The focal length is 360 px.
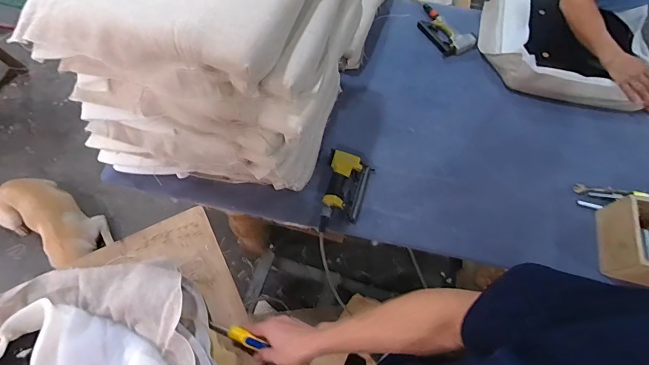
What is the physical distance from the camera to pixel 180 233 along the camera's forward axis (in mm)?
744

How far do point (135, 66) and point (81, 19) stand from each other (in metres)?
0.10

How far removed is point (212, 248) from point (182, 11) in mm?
437

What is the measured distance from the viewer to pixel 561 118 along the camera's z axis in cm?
118.7

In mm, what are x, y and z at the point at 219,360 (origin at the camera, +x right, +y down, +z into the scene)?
(-171, 291, 593)

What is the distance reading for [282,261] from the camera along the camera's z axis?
1713 millimetres

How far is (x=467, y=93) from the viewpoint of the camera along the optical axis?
4.097 feet

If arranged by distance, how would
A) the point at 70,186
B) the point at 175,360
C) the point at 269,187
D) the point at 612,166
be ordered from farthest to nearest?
the point at 70,186 → the point at 612,166 → the point at 269,187 → the point at 175,360

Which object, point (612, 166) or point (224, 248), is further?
point (224, 248)

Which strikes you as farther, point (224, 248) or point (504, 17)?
point (224, 248)

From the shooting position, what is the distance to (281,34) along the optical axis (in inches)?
23.61

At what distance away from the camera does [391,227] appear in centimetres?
106.5

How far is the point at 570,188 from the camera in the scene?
1083 mm

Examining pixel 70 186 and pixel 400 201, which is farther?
pixel 70 186

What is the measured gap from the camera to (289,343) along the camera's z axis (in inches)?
22.30

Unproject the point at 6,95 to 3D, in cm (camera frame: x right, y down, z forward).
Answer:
(-181.1, -49.3, 206.8)

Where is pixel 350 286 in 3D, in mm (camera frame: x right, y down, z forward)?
(115, 459, 1604)

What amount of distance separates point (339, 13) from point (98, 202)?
1604 mm

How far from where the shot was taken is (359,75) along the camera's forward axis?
1299mm

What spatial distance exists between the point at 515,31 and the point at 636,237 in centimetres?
79.5

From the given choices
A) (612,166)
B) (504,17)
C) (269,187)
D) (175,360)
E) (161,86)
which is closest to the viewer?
(175,360)

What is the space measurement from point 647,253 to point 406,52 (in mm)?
955

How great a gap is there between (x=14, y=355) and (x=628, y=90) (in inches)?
65.84
